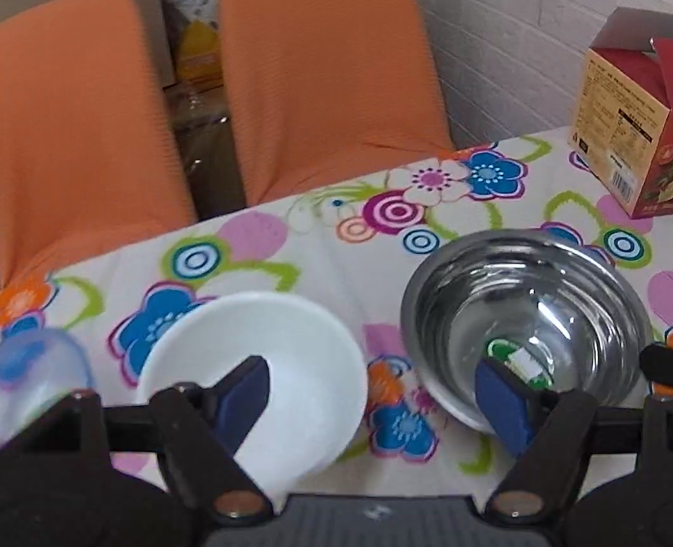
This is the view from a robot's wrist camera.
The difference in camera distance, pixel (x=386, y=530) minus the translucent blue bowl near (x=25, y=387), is -20.9 centimetres.
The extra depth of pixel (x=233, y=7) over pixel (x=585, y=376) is 40.4 centimetres.
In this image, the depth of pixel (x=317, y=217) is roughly 36.4 centimetres.
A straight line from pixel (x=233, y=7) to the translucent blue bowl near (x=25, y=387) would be 60.7 centimetres long.
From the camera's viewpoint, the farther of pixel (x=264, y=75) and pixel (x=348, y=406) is pixel (x=264, y=75).
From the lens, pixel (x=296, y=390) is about 26.3 centimetres away.
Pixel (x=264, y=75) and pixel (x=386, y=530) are 73.3 centimetres apart.
